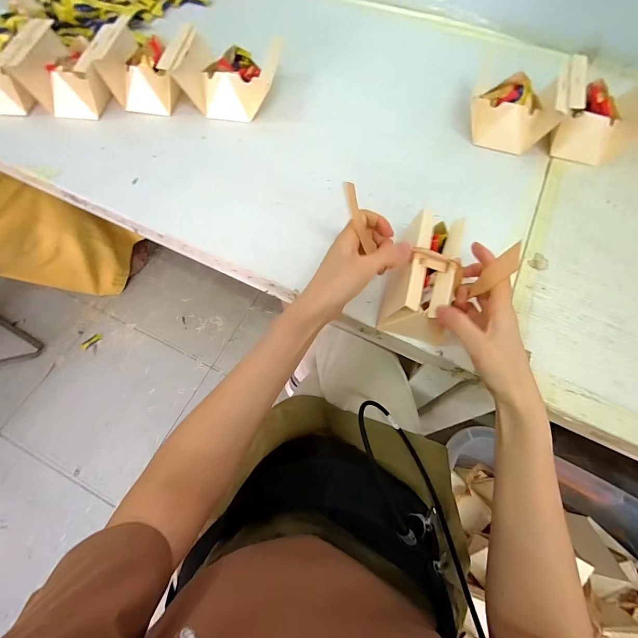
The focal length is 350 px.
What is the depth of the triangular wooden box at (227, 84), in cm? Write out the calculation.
Endpoints: (160, 65), (273, 83)
Real span ≈ 18.2 cm
Apparent span = √((273 - 160)² + (83 - 65)²) = 114 px
Distance = focal length · real span / apparent span = 350 · 18.2 / 114 = 55.9 cm
